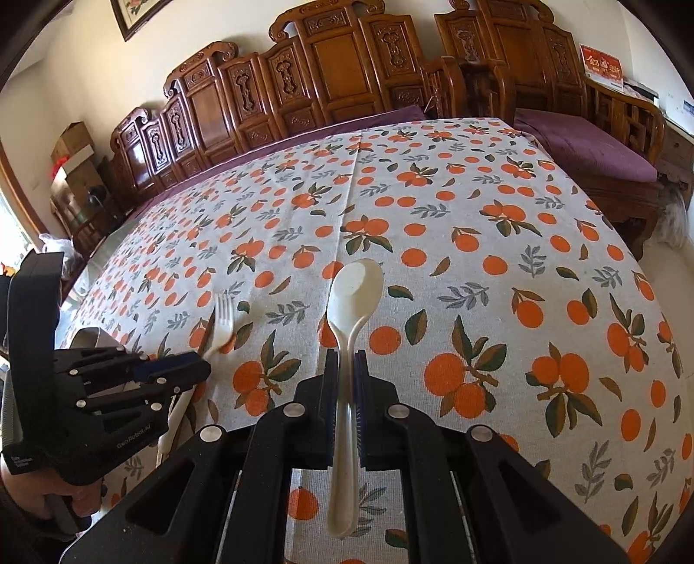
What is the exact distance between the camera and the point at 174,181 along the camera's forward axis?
1283 millimetres

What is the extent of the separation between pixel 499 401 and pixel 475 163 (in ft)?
0.965

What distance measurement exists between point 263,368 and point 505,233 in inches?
8.98

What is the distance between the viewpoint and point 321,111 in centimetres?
96.7

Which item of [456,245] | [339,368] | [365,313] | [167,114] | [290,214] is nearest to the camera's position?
[339,368]

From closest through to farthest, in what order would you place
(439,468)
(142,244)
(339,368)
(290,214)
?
1. (439,468)
2. (339,368)
3. (290,214)
4. (142,244)

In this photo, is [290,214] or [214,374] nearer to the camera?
[214,374]

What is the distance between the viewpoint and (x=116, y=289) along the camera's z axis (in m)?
0.374

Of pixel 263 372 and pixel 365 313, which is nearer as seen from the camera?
pixel 365 313

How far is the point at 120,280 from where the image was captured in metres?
0.390

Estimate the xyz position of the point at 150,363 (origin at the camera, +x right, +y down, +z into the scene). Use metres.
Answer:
(-0.142, 0.052, 0.152)

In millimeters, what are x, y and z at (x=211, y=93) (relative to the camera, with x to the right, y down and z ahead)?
(-678, -1005, 943)

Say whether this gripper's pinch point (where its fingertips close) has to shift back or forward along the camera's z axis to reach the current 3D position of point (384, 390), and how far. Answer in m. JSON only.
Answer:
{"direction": "back", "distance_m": 0.036}

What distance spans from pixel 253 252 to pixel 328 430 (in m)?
0.249

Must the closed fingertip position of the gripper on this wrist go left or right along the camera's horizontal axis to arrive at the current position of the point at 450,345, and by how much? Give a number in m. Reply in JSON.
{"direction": "right", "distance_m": 0.064}

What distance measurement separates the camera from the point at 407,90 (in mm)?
845

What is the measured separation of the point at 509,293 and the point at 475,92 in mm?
743

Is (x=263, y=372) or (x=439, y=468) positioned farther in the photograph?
(x=263, y=372)

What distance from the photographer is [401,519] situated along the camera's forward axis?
0.324 feet

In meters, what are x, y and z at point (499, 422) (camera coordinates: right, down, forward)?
(0.085, 0.072, 0.117)

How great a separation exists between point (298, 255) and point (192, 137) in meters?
1.416

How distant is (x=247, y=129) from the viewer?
1056mm

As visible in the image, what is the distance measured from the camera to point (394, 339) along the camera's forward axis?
171 mm

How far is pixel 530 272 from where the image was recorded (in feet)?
0.557

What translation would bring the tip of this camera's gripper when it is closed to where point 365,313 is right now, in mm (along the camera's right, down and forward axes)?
(9, -27, 2)

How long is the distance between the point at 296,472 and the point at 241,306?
0.152 m

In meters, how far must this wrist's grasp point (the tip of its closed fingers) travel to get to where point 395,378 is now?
0.041
